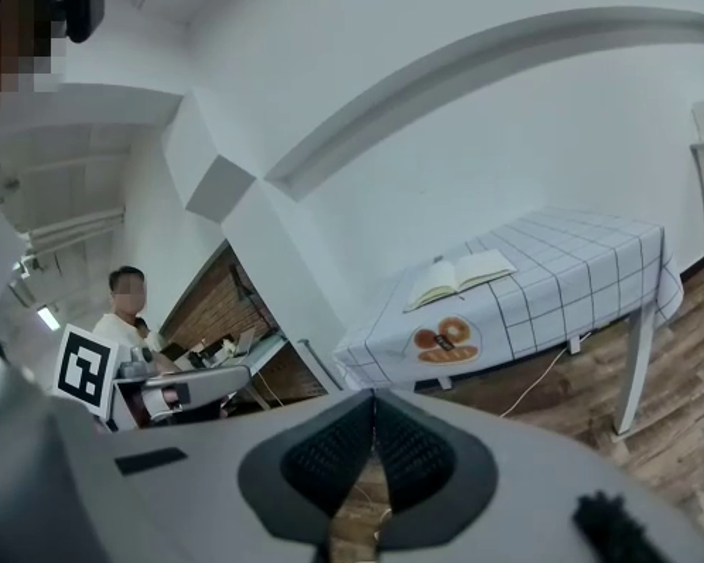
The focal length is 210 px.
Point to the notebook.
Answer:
(461, 275)

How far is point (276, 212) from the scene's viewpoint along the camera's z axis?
36.30 inches

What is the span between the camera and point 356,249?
1.05 m

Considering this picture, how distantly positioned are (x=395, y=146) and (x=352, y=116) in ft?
0.73

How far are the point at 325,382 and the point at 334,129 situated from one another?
4.358 feet

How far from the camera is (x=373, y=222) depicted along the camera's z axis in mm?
967

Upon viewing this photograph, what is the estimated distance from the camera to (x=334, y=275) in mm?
1091

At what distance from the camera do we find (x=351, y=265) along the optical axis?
1.09 m

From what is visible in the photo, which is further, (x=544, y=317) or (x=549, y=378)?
(x=549, y=378)

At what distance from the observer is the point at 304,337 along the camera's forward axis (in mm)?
1140

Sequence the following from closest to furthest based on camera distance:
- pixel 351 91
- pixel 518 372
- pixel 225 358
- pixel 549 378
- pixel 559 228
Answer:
pixel 559 228 < pixel 351 91 < pixel 549 378 < pixel 518 372 < pixel 225 358

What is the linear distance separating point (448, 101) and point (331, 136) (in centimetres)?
53.0

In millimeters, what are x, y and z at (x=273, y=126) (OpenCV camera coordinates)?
(-365, -686, 813)

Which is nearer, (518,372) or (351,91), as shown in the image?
(351,91)

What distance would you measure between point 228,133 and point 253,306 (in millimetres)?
967

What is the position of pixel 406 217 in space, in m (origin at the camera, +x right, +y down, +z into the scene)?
(0.239, -0.288, 0.902)

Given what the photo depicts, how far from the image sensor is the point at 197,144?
784 mm

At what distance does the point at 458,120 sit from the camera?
0.67m
